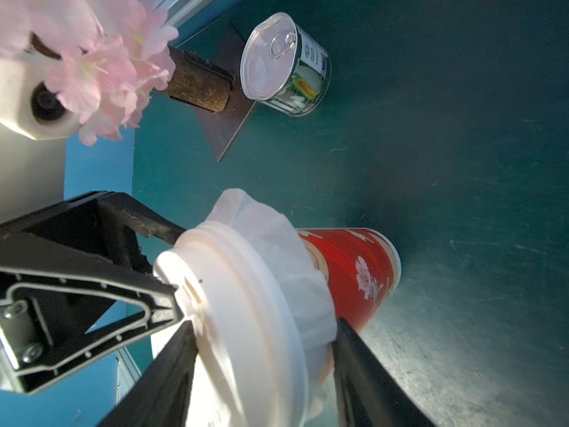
What's the horizontal offset of the small can at (285, 72) from the tool tip in this view? Use millimeters. Number only. Use signs: + is right. Answer: 24
How far ahead of the fingertips is the small can at (285, 72), measured along the gripper's pointing direction? Use millimeters. Number only. Answer: 189
What forward advance puts the fingertips level with the lid at (271, 48)? Use millimeters. Number only. Answer: 213
Does the hand have to go higher or lower in its camera image to point at the lid at (271, 48)? Answer: up
In the wrist cam view, is the small can at (285, 72) up or down from where the gripper points, and by how much? Use millimeters. Number only. Positive means up. Answer: 91
Determine whether the lid at (271, 48) is positioned to the right of the gripper in the frame. True or false? Answer: True.
